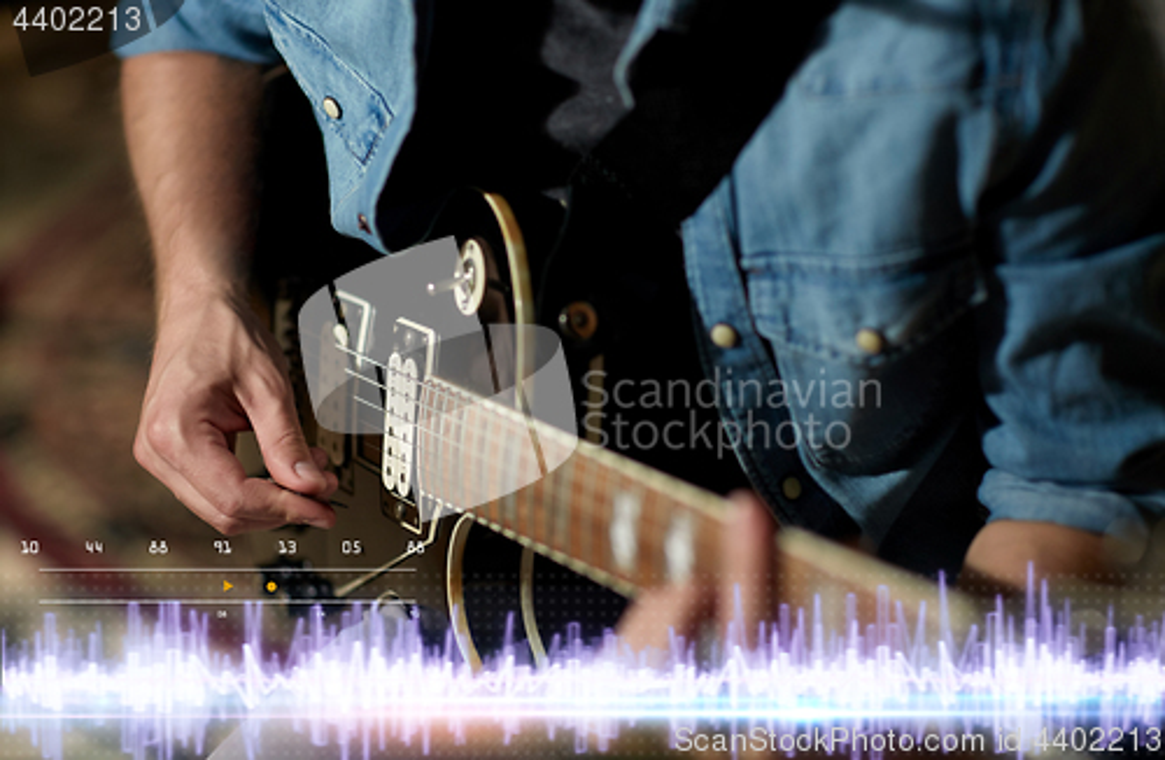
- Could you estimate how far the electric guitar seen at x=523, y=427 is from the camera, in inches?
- 15 inches
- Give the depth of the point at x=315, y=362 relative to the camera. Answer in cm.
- 49 centimeters
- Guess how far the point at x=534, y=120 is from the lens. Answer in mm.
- 384 millimeters
